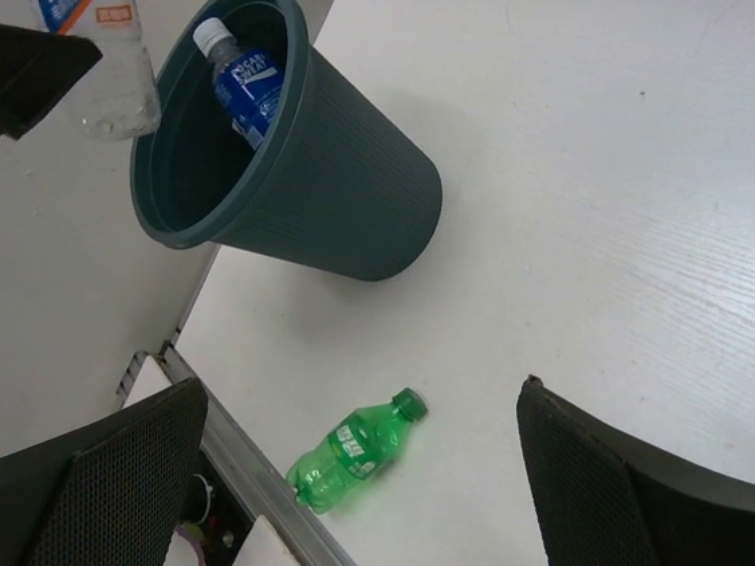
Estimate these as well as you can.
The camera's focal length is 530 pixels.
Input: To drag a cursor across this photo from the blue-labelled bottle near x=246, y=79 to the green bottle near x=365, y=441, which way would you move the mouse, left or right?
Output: right
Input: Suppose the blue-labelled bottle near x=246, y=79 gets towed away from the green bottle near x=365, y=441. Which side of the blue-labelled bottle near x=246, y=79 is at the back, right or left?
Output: right
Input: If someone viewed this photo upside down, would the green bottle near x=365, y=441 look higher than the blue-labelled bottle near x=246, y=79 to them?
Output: yes
